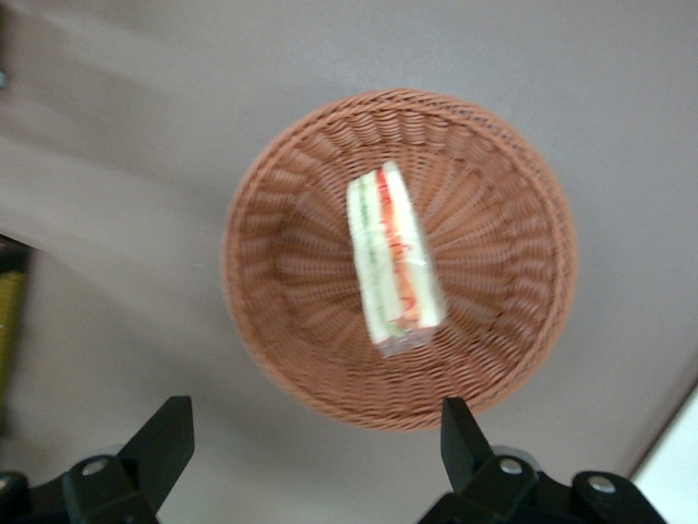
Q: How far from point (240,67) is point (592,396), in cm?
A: Estimated: 46.0 cm.
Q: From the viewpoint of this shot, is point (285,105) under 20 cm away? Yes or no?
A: no
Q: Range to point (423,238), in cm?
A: Somewhere near 32.0 cm.
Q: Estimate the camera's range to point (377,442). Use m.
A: Maybe 0.455 m.
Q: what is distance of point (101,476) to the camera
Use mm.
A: It's 101 mm away.
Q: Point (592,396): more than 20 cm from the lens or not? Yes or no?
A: yes
